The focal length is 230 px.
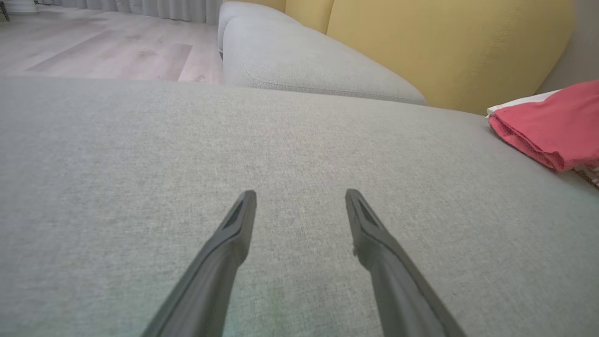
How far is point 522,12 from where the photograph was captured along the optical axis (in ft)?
1.70

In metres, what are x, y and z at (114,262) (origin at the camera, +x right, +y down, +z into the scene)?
(-0.090, 0.041, 0.108)

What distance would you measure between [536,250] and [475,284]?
0.09m

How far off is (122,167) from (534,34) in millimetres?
897

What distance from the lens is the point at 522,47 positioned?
55.9 cm

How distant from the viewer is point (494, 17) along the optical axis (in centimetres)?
54.8

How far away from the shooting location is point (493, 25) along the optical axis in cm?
55.4

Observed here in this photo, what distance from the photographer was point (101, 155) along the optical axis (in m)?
0.16

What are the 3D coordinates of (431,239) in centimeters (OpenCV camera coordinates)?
(9.1, 4.2, 15.6)

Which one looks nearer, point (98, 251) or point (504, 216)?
point (98, 251)

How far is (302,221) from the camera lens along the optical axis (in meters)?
0.15

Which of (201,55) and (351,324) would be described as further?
(201,55)

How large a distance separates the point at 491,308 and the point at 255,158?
7.27 inches

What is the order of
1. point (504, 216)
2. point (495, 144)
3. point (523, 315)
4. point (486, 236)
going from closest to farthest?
point (523, 315), point (486, 236), point (504, 216), point (495, 144)

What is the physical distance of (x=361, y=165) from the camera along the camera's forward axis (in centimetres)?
20.4

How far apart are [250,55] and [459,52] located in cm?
59.1

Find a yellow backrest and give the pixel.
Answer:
(445,47)

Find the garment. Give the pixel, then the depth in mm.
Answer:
(552, 126), 315 mm

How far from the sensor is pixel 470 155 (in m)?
0.27
